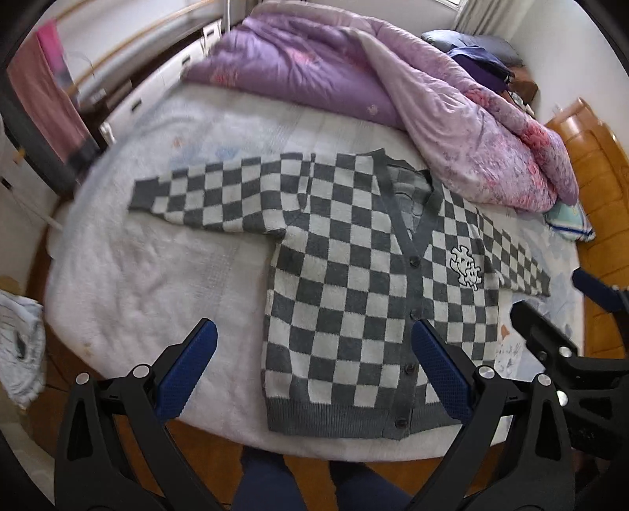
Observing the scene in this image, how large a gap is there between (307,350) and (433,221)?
439mm

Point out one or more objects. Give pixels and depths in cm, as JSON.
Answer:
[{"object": "white sheet", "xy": [157, 275], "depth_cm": 42.7}]

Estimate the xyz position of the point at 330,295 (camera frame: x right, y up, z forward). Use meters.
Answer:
(0.033, -0.082, 0.461)

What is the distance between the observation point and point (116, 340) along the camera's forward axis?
364 mm

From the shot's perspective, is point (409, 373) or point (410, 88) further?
point (410, 88)

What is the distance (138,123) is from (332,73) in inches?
25.31

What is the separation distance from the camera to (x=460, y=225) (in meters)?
0.578

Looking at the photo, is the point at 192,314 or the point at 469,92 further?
the point at 469,92

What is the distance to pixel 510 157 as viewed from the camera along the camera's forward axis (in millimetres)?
553

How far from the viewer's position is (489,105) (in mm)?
603

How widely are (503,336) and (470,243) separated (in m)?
0.288

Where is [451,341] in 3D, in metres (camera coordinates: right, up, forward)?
(0.315, -0.200, 0.458)

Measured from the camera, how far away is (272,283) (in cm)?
44.3

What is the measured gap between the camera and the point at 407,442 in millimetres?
379

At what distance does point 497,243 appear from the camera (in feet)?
1.928

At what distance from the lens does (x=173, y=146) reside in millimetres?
526

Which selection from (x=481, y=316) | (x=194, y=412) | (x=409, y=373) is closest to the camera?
(x=194, y=412)

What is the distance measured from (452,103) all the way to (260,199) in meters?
0.680
